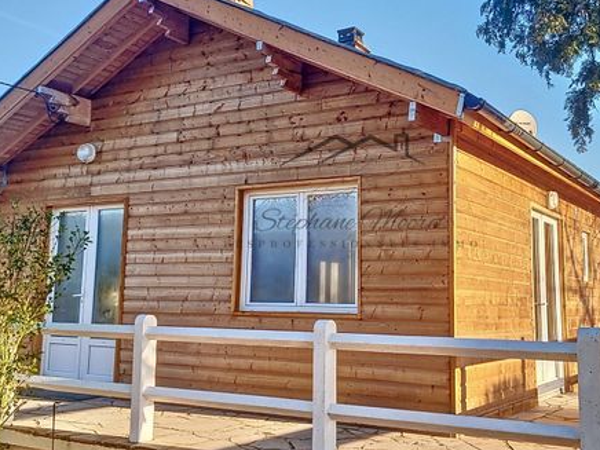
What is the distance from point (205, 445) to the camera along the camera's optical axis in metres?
4.75

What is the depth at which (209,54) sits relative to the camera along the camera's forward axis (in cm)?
718

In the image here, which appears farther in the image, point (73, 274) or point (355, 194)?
point (73, 274)

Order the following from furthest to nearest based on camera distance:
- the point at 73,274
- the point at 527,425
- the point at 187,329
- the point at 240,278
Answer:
1. the point at 73,274
2. the point at 240,278
3. the point at 187,329
4. the point at 527,425

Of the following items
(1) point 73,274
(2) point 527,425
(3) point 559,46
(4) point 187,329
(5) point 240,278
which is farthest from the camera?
(1) point 73,274

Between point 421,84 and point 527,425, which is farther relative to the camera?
point 421,84

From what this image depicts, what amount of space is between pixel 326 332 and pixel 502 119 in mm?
2510

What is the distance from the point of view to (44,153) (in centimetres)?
842

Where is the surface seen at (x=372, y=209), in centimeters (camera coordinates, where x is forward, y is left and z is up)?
(577, -66, 14)

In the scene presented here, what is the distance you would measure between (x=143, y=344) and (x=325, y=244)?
1.99 metres

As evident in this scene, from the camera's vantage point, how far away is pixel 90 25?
23.5ft

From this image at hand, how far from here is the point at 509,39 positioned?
6128mm

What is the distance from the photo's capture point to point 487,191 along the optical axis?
6.12 meters

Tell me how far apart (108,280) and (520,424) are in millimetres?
5584

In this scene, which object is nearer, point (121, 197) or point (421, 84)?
point (421, 84)

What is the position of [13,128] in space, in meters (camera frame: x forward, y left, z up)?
(8.09, 3.50, 1.18)

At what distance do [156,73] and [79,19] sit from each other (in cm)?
98

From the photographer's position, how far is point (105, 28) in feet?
23.6

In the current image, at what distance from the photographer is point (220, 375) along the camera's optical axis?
6.62m

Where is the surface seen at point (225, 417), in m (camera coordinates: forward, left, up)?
(6.00, 0.68, -1.78)

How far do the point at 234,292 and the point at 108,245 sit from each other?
6.78 feet

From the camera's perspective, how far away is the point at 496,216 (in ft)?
20.6

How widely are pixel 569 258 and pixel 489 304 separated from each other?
3092 mm
